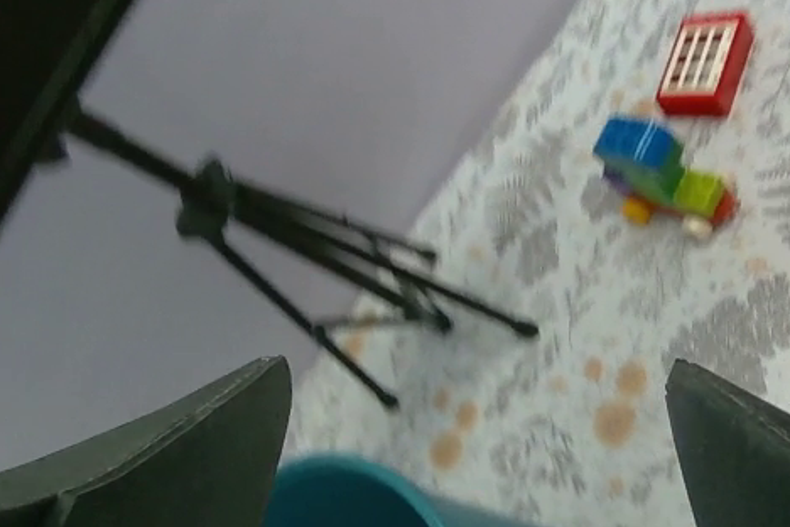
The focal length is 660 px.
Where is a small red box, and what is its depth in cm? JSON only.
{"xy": [709, 54], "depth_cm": 61.6}
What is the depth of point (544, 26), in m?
0.80
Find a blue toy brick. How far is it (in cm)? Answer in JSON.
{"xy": [627, 142], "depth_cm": 51.6}
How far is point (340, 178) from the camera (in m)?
0.74
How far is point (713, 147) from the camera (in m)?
0.62
